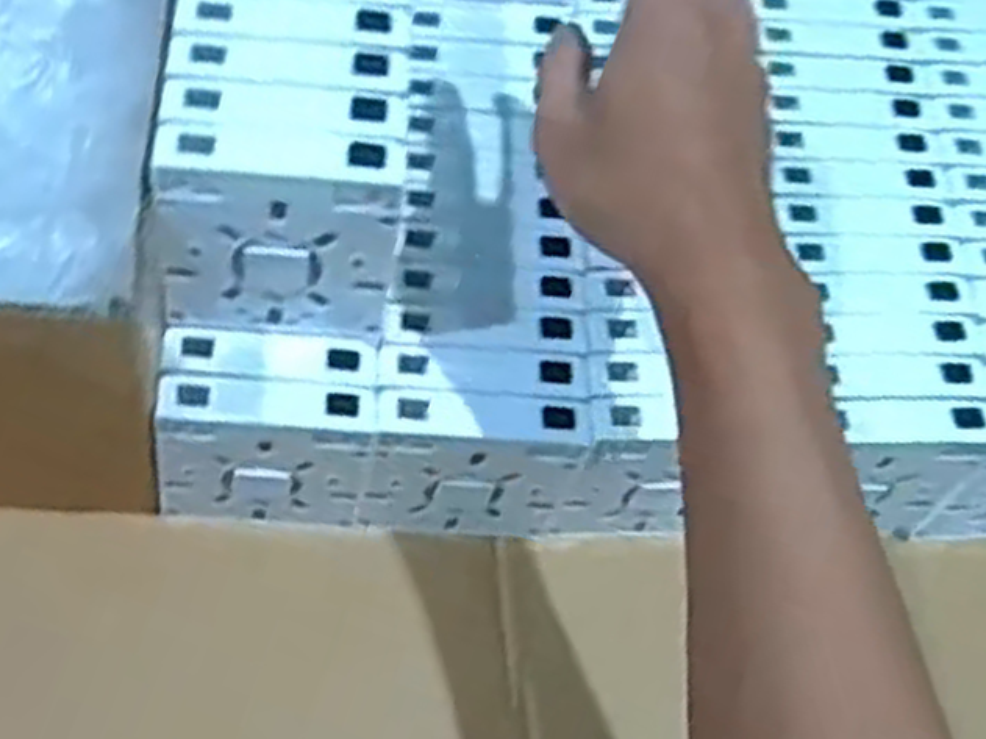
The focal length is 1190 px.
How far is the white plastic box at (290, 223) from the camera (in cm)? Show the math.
Edge pixels: (142, 233), (402, 233)
Physical span ~ 9.7 cm
Apparent span = 402 - 142 = 260 px
Distance from the camera = focal length * physical span / apparent span = 1190 * 9.7 / 260 = 44.4 cm
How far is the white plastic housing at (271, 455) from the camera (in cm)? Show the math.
Edge pixels: (153, 445), (371, 458)
Physical span ~ 9.2 cm
Apparent span = sqrt((371 - 153)**2 + (458 - 445)**2) = 218 px
Distance from the camera = focal length * physical span / apparent span = 1190 * 9.2 / 218 = 50.2 cm
